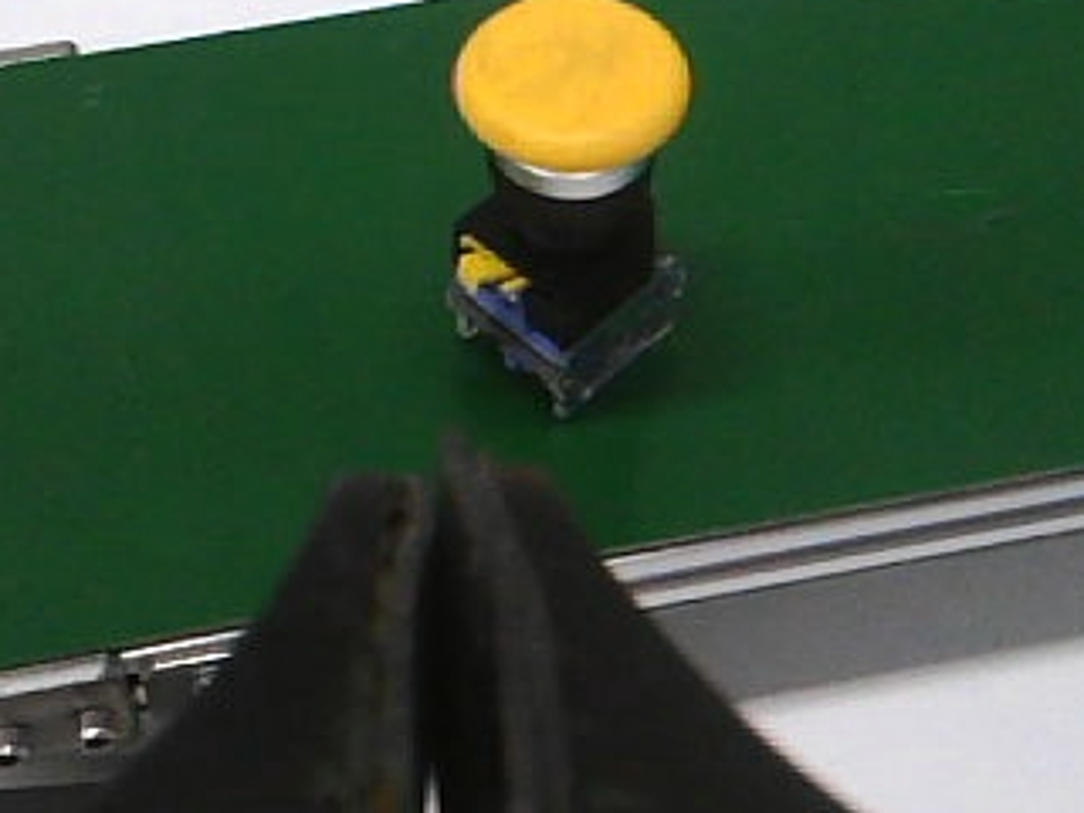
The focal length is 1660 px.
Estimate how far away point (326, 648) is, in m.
0.090
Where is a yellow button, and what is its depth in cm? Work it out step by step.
Position in the image: (577, 86)
Opposite edges: (455, 82), (689, 82)
Size in the image = 689 - 455 = 234 px
Physical size ~ 3.7 cm
Distance = focal length * physical size / size in the image = 1660 * 3.7 / 234 = 26.2 cm
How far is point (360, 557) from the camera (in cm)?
10.1
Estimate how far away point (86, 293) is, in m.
0.340
